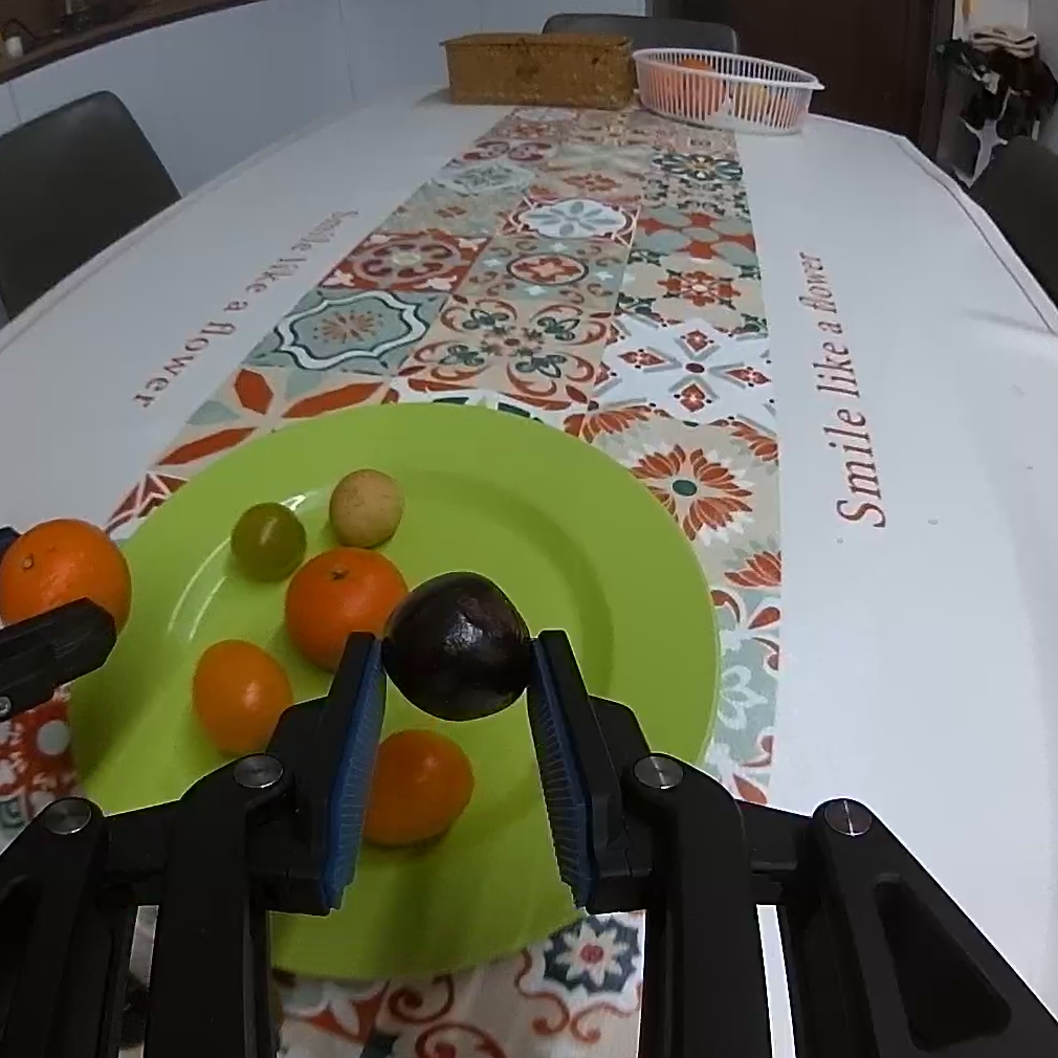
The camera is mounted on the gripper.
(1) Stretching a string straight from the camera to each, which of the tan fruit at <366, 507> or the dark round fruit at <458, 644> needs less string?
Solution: the dark round fruit
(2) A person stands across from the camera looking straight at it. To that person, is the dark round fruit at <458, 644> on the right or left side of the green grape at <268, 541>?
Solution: left
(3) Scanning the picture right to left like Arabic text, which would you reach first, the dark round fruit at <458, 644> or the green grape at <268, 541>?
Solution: the dark round fruit
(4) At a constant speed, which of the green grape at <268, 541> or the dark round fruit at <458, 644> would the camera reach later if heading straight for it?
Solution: the green grape
